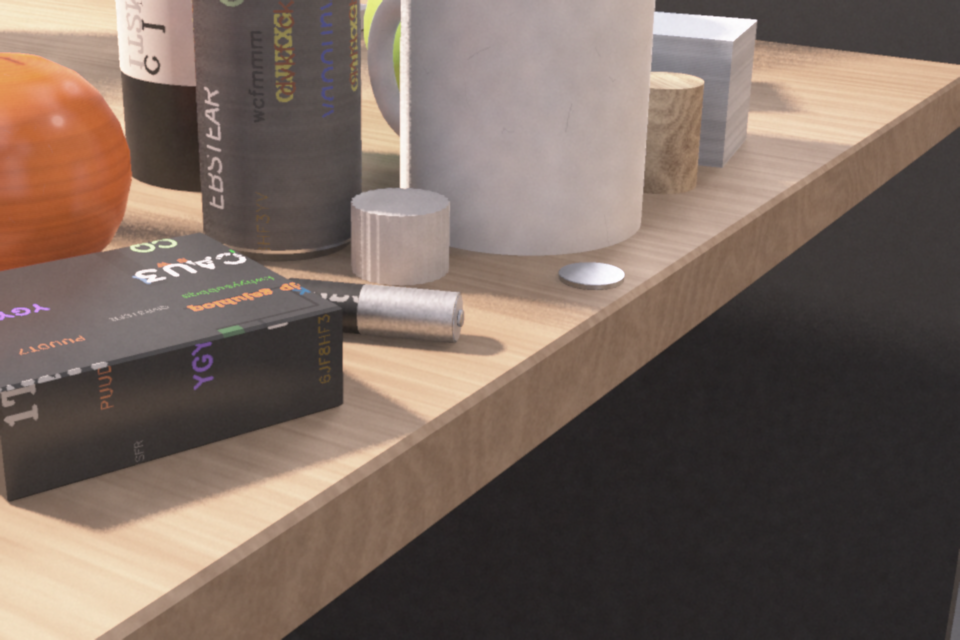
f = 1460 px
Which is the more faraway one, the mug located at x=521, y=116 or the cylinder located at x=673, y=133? The cylinder.
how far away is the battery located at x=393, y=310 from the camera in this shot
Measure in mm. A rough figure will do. 407 mm.
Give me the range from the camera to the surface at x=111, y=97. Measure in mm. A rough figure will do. 684 mm.
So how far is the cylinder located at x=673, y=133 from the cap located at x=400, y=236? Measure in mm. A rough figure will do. 144 mm.
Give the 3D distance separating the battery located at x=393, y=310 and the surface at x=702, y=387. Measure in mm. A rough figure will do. 698 mm.
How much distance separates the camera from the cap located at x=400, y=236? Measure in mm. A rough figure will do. 449 mm.
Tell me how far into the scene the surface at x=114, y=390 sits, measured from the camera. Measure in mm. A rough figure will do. 328 mm.
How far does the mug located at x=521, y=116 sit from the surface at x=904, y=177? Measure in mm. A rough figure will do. 550 mm.
